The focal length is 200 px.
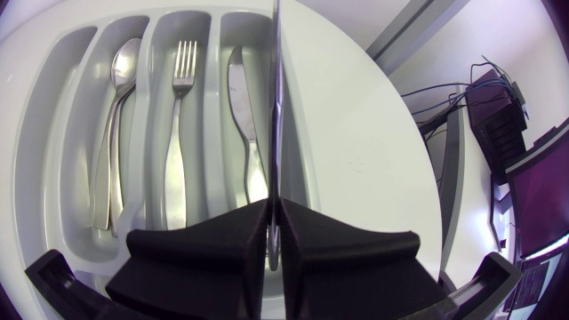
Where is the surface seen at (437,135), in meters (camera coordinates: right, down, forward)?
(0.769, -0.068, 0.737)

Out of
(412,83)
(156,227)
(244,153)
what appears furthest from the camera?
(412,83)

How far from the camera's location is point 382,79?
0.305 m

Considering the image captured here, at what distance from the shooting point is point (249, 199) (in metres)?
0.166

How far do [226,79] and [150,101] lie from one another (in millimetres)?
82

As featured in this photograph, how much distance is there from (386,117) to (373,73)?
0.090m

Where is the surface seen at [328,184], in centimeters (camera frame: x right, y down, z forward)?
(5.3, 3.5, 20.1)

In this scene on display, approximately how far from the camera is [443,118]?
635mm

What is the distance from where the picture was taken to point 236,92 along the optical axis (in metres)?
0.195

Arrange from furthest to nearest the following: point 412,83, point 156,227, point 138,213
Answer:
point 412,83
point 156,227
point 138,213

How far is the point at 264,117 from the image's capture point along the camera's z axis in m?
0.195

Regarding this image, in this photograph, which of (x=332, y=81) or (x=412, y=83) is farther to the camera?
(x=412, y=83)

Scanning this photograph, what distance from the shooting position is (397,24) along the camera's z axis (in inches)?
10.37

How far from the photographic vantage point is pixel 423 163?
26.8 centimetres

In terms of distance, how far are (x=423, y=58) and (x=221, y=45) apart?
0.740m

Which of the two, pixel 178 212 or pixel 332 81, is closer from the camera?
pixel 178 212

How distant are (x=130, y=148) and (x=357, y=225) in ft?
0.750

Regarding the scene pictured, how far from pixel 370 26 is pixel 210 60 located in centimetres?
55.9

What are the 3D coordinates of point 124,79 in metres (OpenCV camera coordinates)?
(-0.154, -0.071, 0.153)

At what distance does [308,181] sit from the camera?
138mm

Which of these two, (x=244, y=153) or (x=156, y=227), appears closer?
(x=156, y=227)

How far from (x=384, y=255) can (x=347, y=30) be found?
0.637m

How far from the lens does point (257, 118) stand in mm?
193
